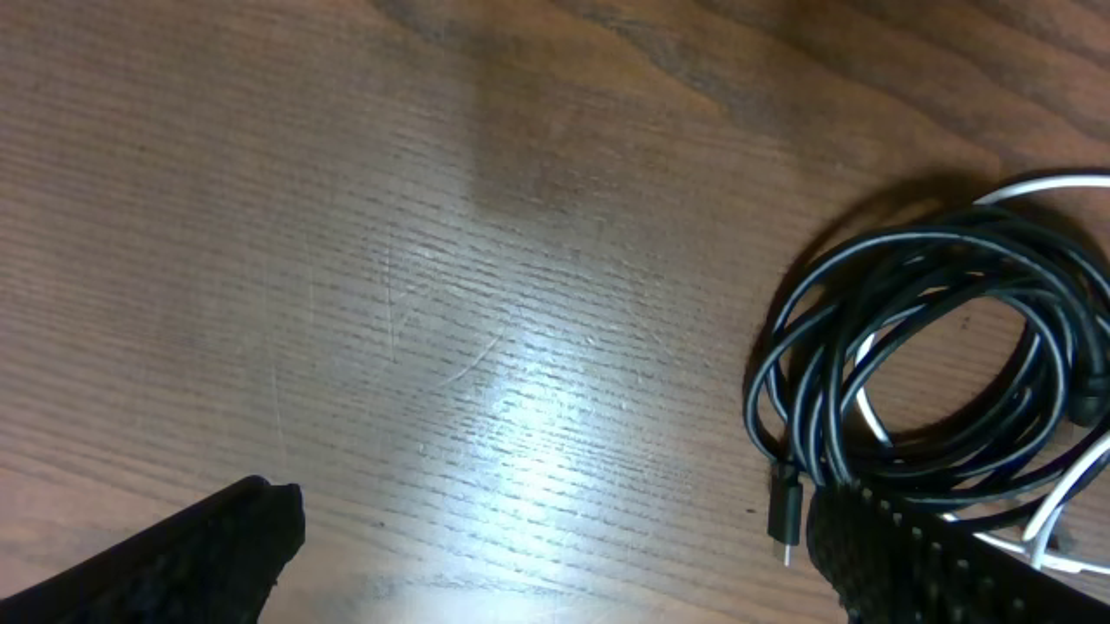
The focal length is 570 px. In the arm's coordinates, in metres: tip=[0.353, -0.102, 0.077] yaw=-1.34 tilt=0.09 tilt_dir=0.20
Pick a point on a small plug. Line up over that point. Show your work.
Small plug: pixel (784, 513)
Spot straight below the gripper: (556, 322)
Error right in the image ≈ 0.078 m
Error up in the image ≈ -0.067 m
Image right, in the arm's axes = (cos(yaw), sin(yaw)) = (cos(-1.34), sin(-1.34)) = (0.229, -0.973)
Image up, in the arm's axes = (-sin(yaw), cos(yaw)) = (0.973, 0.229)
Move = error right · image right + error up · image up = 0.078 · (0.229, -0.973) + (-0.067) · (0.973, 0.229) = (-0.047, -0.091) m
Goal = tip + move = (0.353, -0.102) + (-0.047, -0.091) = (0.306, -0.193) m
Distance to move = √((-0.047)² + (-0.091)²) = 0.102 m
Lined up before moving (within 0.02 m)? 0.102 ≥ 0.02, so no
